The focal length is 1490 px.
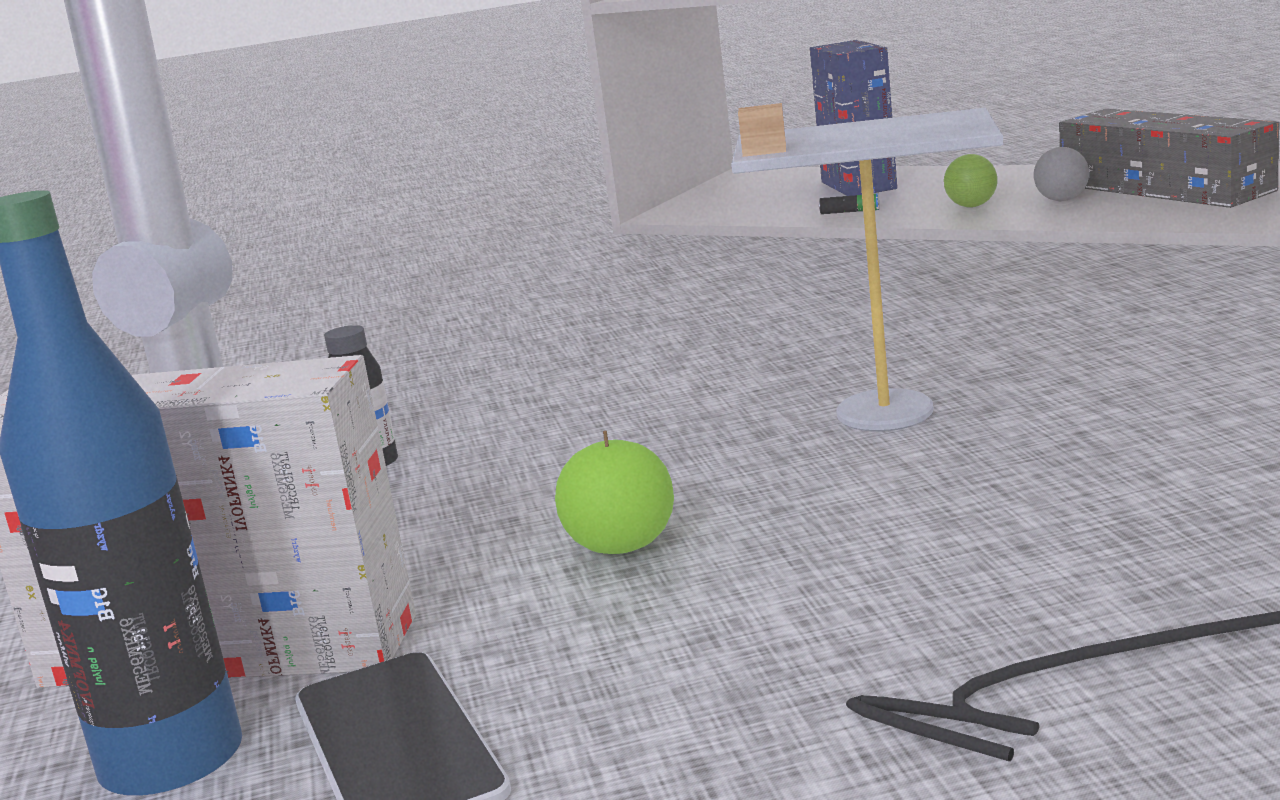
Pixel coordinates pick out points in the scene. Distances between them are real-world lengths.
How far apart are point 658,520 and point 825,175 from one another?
3.158ft

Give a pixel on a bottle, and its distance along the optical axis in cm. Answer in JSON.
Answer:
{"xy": [107, 530], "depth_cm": 70.9}

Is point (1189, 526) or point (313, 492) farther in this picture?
point (1189, 526)

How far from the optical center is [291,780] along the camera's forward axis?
0.751 meters

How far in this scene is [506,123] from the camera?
2.646 meters

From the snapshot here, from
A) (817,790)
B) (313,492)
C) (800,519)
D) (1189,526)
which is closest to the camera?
(817,790)

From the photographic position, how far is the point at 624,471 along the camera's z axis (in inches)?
35.99

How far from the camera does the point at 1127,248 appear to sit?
1.432 metres

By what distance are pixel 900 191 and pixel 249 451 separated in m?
1.085

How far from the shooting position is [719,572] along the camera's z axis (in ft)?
2.969

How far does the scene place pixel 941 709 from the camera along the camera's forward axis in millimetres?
725

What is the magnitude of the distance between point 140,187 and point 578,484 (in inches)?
15.43

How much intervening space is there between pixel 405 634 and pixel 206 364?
327 millimetres

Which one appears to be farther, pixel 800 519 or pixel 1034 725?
pixel 800 519

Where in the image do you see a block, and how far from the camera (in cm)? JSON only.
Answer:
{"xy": [762, 129], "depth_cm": 101.2}

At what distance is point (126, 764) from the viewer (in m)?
0.751

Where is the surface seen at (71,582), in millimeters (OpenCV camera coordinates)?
(-273, 88, 716)

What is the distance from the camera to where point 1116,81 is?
88.99 inches

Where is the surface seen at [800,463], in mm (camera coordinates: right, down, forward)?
(113, 45, 1046)
